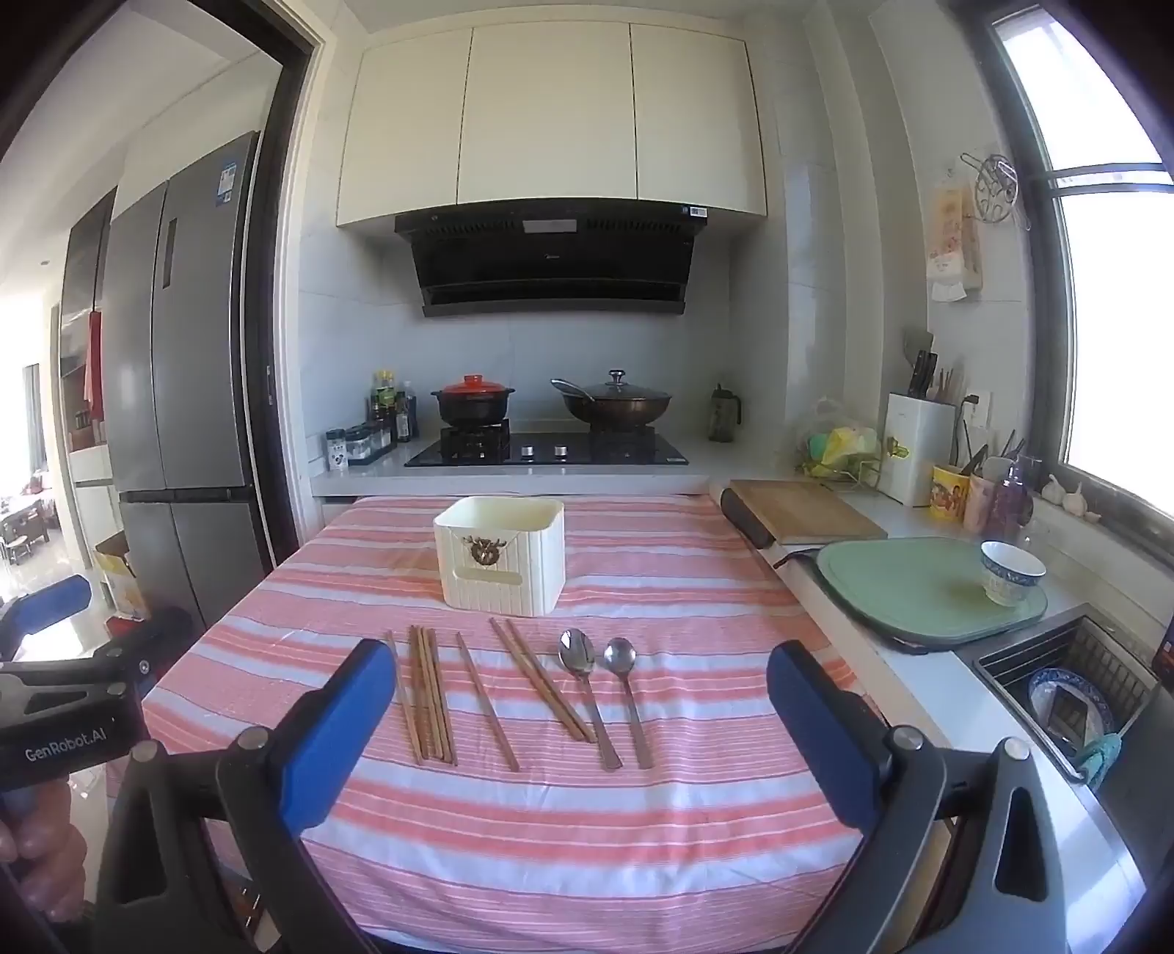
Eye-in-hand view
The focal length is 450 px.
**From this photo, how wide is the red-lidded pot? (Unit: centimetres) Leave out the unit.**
20.6

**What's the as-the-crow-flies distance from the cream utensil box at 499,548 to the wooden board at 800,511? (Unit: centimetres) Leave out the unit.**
54.0

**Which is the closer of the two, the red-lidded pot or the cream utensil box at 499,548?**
cream utensil box

